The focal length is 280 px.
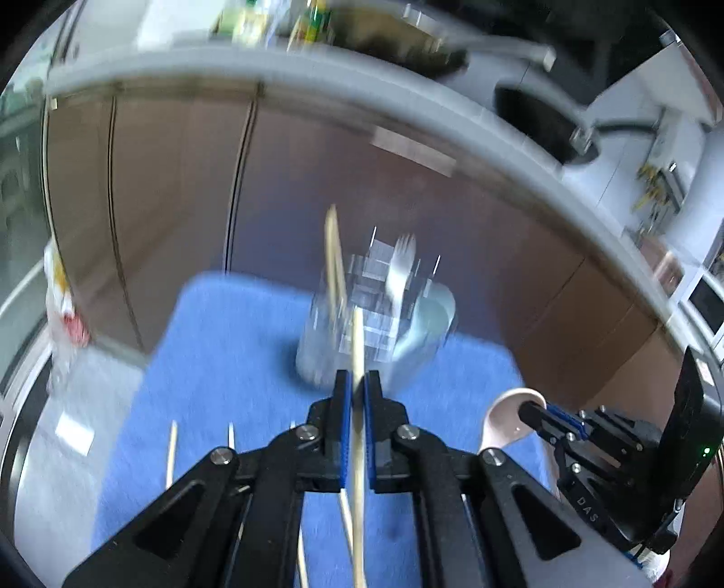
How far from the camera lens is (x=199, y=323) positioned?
0.327 meters

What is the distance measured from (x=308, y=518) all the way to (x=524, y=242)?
17.51 inches

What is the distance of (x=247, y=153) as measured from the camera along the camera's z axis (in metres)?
0.286

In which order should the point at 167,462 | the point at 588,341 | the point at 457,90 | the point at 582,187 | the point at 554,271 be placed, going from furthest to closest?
1. the point at 582,187
2. the point at 457,90
3. the point at 588,341
4. the point at 554,271
5. the point at 167,462

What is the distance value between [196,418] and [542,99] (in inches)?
30.29

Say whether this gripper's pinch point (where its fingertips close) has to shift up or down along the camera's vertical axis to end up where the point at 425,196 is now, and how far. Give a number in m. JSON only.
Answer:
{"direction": "up", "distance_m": 0.170}

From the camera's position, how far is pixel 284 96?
24.2cm

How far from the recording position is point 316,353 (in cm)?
28.0

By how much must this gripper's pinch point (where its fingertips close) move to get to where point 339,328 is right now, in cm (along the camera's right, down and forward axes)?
(-1.8, -1.2, 13.1)

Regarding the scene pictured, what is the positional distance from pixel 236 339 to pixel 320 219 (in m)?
0.190

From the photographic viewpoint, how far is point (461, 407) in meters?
0.375

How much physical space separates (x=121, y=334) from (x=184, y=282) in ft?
1.139

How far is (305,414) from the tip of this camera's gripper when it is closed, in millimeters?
197

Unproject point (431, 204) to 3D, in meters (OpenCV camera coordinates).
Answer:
(0.093, -0.127, 0.329)

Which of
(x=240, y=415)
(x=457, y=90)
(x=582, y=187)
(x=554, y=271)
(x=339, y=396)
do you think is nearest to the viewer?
(x=339, y=396)

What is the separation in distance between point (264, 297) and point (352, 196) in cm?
19.7

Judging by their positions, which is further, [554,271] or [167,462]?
[554,271]

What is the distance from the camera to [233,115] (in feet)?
0.825

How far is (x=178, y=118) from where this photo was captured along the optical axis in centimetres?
24.2

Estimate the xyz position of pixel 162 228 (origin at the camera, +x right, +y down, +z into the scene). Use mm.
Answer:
(-311, -121, 348)

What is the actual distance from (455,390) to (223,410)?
325 mm

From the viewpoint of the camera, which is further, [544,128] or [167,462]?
[544,128]

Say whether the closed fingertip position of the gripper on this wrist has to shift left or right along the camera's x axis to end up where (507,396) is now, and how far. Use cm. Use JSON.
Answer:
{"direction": "right", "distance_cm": 10.1}

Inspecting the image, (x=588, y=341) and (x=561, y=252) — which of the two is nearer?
(x=561, y=252)

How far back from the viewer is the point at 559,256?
364 mm

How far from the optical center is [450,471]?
0.058m

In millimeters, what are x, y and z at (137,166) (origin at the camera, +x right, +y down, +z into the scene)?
(-329, -205, 276)
